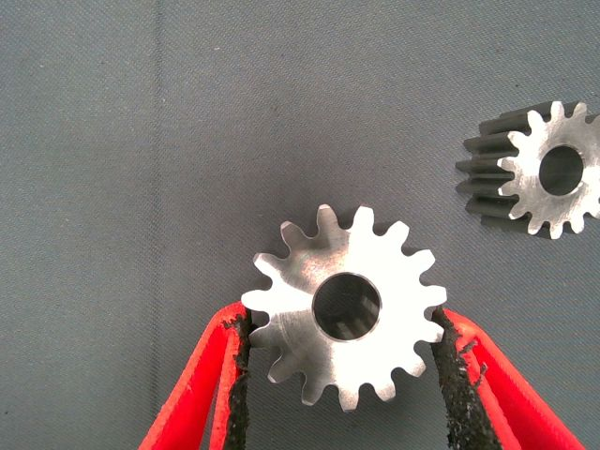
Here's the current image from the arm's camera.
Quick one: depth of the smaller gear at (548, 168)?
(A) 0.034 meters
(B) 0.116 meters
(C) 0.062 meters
B
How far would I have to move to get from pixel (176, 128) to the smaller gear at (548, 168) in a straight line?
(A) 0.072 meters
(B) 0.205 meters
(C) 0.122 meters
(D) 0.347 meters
C
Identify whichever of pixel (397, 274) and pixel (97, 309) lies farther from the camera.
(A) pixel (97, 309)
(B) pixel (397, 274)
A
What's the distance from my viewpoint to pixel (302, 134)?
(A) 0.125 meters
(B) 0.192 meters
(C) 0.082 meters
A
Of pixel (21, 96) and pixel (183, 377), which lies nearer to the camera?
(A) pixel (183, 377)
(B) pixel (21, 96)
A
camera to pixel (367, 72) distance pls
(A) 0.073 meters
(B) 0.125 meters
B
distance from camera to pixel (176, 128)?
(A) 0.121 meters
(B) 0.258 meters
A
